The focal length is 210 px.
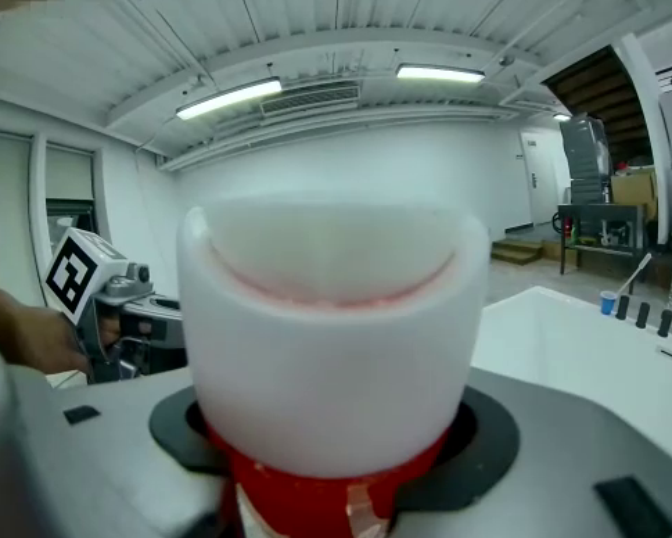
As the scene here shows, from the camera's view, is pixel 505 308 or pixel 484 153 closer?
pixel 505 308

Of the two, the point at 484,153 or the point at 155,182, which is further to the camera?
the point at 484,153

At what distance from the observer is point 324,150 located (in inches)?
116.23

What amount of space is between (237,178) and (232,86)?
1.432 metres

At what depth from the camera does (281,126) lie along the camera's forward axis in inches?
95.37

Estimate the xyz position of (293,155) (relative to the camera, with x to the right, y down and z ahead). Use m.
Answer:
(-0.668, -1.762, 2.941)

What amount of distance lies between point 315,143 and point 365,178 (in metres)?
0.966

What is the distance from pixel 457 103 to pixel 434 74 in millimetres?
1664

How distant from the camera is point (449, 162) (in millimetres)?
3099

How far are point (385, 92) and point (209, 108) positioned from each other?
2.522 meters

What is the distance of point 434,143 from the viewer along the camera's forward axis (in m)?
3.013

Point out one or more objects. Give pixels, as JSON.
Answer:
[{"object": "wide white cap", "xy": [333, 340]}]

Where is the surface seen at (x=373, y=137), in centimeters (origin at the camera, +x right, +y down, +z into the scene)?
(61.8, -208.6, 294.9)

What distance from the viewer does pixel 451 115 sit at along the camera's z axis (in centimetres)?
276.2

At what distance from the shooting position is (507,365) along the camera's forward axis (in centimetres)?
56.6

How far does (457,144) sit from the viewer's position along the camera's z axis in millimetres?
3034

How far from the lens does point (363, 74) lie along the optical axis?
1.875 meters

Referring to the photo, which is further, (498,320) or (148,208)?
(148,208)
